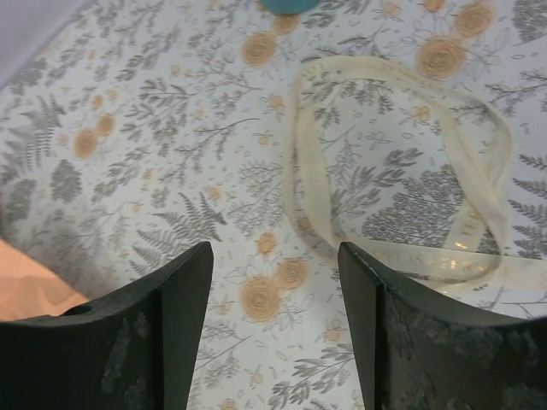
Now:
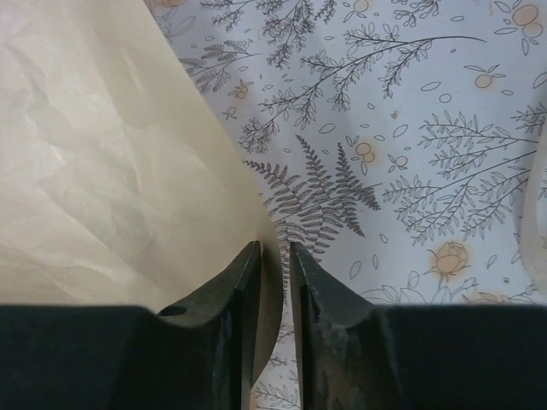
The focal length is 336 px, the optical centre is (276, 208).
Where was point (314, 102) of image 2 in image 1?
[184, 172]
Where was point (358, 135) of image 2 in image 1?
[209, 184]
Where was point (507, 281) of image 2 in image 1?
[296, 248]
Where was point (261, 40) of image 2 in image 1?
[153, 143]
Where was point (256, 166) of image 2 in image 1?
[161, 215]
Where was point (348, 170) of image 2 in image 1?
[207, 205]
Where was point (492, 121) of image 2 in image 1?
[271, 161]
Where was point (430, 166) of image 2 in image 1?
[246, 193]
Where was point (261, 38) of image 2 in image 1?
[153, 142]
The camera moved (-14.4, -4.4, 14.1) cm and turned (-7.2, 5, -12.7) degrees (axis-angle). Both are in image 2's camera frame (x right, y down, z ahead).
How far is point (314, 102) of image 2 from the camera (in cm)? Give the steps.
In image 1: (184, 172)
Lens distortion: small
With the camera's turn undone = (184, 172) rotated by (7.2, -5, 12.7) degrees = (165, 103)
Disparity in x = 165 - 314 = -149 px
Pixels from centre = 165 - 276 = -111 px
Depth = (focal length × move right - pixels from centre × move ahead) / disparity = (336 × (-14.4) - (-111) × 14.1) / (-149) = (-4838.4 - (-1565.1)) / (-149) = -3273.3 / (-149) = 22.0 cm
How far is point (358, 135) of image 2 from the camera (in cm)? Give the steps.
In image 1: (209, 184)
Lens distortion: small
With the camera's turn undone = (209, 184) rotated by (7.2, -5, 12.7) degrees = (188, 122)
Disparity in x = 188 - 358 = -170 px
Pixels from centre = 188 - 276 = -88 px
Depth = (focal length × move right - pixels from centre × move ahead) / disparity = (336 × (-14.4) - (-88) × 14.1) / (-170) = (-4838.4 - (-1240.8)) / (-170) = -3597.6 / (-170) = 21.2 cm
